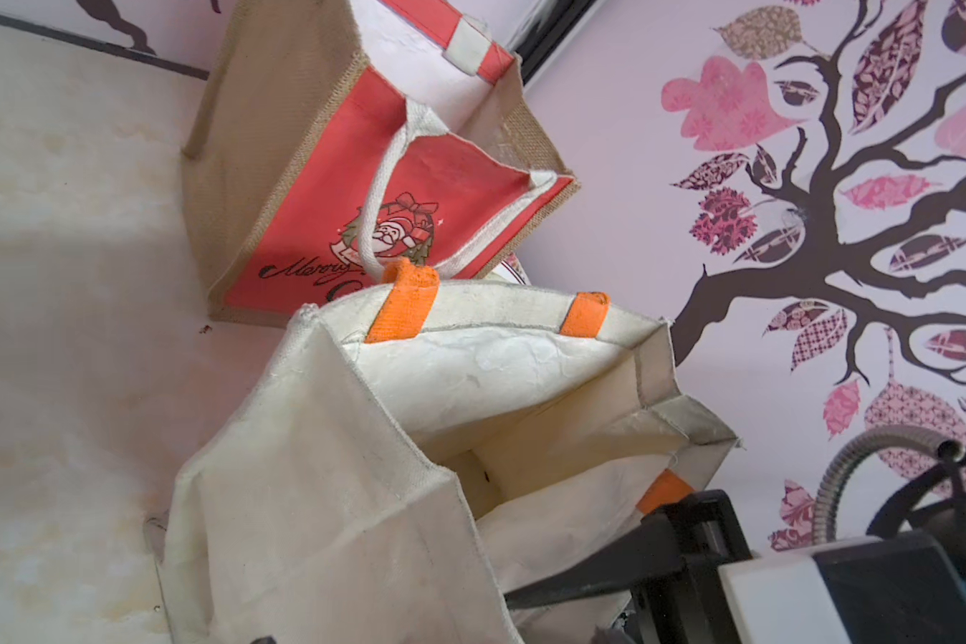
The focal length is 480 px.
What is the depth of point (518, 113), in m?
0.446
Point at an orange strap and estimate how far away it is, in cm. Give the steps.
Position in the image: (415, 281)
Endpoints: (394, 339), (416, 265)
Size in pixels = √((416 - 394)² + (339 - 265)²) = 77 px
Physical size ≈ 3.6 cm
Depth = focal length × physical size / size in pixels = 480 × 3.6 / 77 = 22.4 cm
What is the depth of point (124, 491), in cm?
32.3
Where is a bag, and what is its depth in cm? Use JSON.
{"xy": [309, 144], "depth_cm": 30.3}
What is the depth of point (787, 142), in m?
0.647
